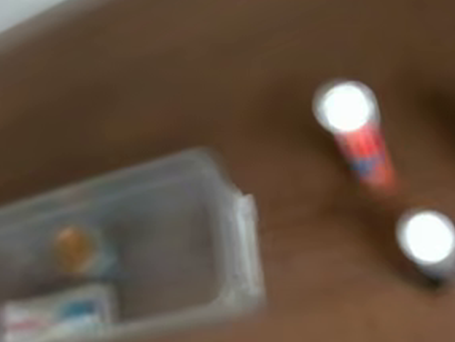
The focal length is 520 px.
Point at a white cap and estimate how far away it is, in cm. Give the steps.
Position in the image: (344, 101)
Edges: (346, 81), (346, 131)
Span in the image = 131 - 81 = 50 px
Physical span ≈ 3.4 cm
Depth = focal length × physical span / span in the image = 520 × 3.4 / 50 = 35.4 cm
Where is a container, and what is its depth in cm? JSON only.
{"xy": [163, 213], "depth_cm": 52.3}
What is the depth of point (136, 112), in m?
0.583
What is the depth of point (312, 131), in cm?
49.4
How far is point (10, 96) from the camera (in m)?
0.670
